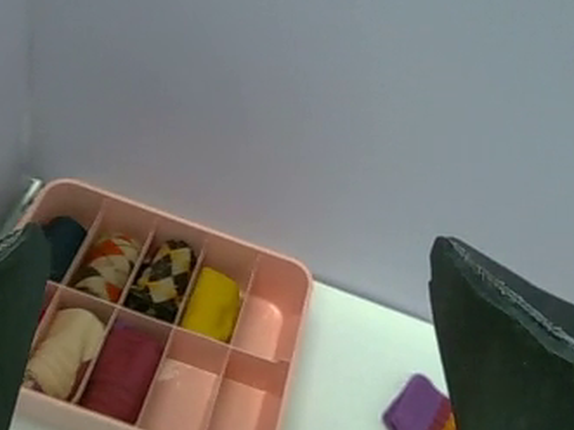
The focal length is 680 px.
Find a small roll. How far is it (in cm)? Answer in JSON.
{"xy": [210, 314], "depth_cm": 71.2}
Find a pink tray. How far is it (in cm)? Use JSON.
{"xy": [215, 406], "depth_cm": 67.9}
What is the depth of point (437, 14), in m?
0.565
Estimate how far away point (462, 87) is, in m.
0.608
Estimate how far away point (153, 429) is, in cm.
64.5
